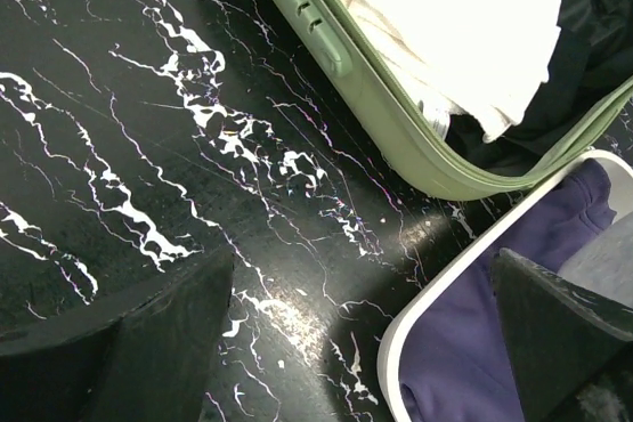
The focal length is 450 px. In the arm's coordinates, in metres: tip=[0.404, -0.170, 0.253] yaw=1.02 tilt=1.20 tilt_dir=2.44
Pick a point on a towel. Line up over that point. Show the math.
Towel: pixel (457, 15)
Going straight down, the gripper lands at: (253, 307)
Gap right in the picture ≈ 0.151 m
Gap up in the picture ≈ 0.266 m
Picture right, in the arm's axes = (cos(yaw), sin(yaw)) = (cos(1.02), sin(1.02)) = (0.523, 0.852)
Picture up, in the arm's axes = (-sin(yaw), cos(yaw)) = (-0.852, 0.523)
Move = gap right × picture right + gap up × picture up = 0.151 × (0.523, 0.852) + 0.266 × (-0.852, 0.523) = (-0.148, 0.268) m
New position = tip + move = (0.404, -0.170) + (-0.148, 0.268) = (0.256, 0.098) m
Distance to move = √((-0.148)² + 0.268²) = 0.306 m
Lined up already (within 0.02 m)? 0.306 ≥ 0.02, so no
